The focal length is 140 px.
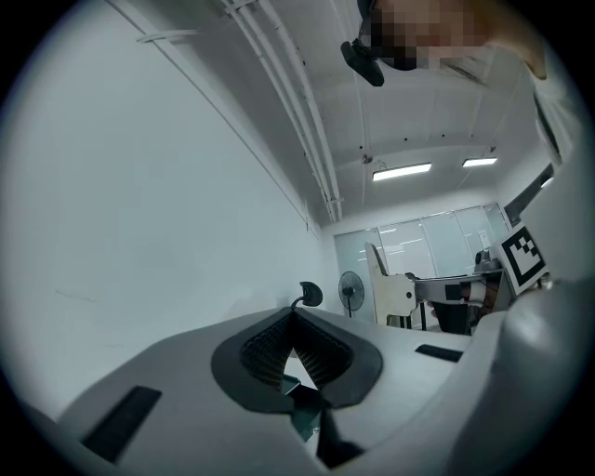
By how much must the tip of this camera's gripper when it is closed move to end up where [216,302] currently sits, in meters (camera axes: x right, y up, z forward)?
(-0.354, -0.221, 0.413)

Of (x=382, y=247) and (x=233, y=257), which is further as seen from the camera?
(x=382, y=247)

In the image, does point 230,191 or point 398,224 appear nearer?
point 230,191

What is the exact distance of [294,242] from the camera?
1.61m

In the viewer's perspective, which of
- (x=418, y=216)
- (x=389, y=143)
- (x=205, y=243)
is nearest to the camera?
(x=205, y=243)

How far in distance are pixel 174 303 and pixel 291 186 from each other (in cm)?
198.8

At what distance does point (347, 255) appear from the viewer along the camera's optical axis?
10.735 ft

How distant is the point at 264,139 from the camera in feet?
4.61

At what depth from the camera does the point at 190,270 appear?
449 millimetres

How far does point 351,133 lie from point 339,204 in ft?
4.92

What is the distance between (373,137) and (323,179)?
1673 mm

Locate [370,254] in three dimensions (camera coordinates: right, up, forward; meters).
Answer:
(0.123, -0.026, 0.219)

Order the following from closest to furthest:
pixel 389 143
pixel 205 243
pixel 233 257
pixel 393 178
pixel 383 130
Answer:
pixel 205 243
pixel 233 257
pixel 383 130
pixel 389 143
pixel 393 178

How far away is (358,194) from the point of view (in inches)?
143.57

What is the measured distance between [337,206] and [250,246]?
255.8 cm

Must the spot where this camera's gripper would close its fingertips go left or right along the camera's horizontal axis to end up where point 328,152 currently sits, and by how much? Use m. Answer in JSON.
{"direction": "right", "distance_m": 0.421}

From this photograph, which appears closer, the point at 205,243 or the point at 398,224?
the point at 205,243

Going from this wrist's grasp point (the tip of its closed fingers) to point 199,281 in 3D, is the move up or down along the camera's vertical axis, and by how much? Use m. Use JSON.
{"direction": "down", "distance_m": 0.115}

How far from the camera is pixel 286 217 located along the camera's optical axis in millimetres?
1531

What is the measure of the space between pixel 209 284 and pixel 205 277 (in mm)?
36

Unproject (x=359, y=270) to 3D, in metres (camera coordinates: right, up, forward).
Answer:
(1.453, -0.734, 3.078)

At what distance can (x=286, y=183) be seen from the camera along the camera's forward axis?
186.5 centimetres

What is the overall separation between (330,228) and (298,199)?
5.384 ft

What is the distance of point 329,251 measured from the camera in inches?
133.38

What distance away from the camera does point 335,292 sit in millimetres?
3006

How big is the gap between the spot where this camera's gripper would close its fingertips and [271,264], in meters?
0.95

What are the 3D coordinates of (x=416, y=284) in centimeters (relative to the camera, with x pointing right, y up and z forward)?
(16.4, -6.4, 15.4)
